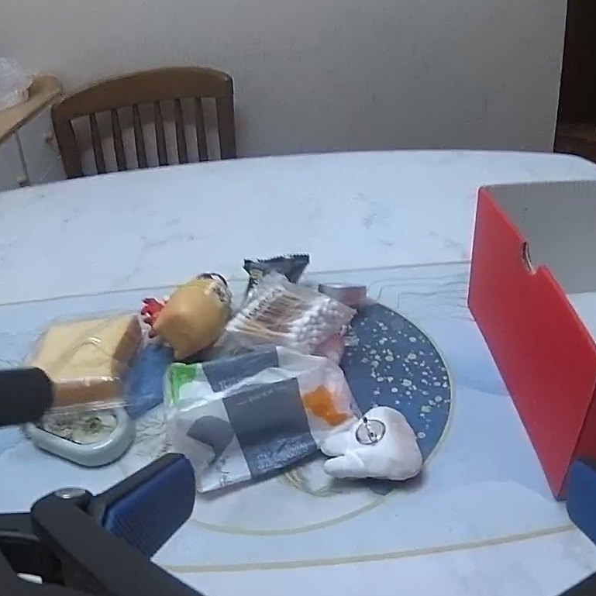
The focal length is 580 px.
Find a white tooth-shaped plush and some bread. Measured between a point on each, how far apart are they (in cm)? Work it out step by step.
White tooth-shaped plush: pixel (393, 458), depth ≈ 33.0 cm
Bread: pixel (87, 356), depth ≈ 36.6 cm
Offset across the image ≈ 22.0 cm
Depth offset = 36.6 - 33.0 = 3.6 cm
Straight-line distance = √(offset across the image² + depth offset²) = √(22.0² + 3.6²) = 22.3 cm
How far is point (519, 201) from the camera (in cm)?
43.9
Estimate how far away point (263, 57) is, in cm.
128.0
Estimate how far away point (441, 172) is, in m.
0.724
